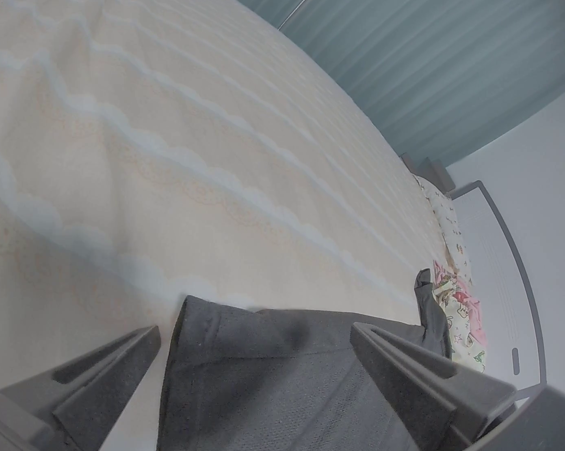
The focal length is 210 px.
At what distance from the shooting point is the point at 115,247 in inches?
3.01

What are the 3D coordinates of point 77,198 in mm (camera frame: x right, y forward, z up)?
(-94, 70, 13)

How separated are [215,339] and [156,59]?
237 millimetres

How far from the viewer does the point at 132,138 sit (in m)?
0.102

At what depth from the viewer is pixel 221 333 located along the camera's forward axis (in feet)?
0.292

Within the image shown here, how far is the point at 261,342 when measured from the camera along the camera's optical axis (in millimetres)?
101

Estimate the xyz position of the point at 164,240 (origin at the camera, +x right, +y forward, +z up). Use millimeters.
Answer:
(-58, 95, -7)

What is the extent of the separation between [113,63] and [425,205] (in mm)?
1346

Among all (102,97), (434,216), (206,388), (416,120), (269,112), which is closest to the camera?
(206,388)

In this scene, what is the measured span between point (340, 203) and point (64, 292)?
0.258m

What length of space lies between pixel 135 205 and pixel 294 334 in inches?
4.49

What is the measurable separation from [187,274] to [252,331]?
0.145ft

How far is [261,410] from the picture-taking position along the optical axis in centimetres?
8.5

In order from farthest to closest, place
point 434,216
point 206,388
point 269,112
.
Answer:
point 434,216 → point 269,112 → point 206,388

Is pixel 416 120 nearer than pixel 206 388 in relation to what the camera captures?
No

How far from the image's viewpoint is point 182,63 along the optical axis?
0.169 metres

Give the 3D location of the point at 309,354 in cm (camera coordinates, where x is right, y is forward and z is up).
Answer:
(1.8, 12.0, -8.0)

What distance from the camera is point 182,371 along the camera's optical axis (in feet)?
0.236

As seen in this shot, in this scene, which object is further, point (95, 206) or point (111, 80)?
point (111, 80)

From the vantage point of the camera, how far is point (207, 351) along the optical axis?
0.082 m

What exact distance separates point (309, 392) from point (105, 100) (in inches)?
8.97

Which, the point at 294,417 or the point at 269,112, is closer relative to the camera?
the point at 294,417

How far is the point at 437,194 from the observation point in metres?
1.267
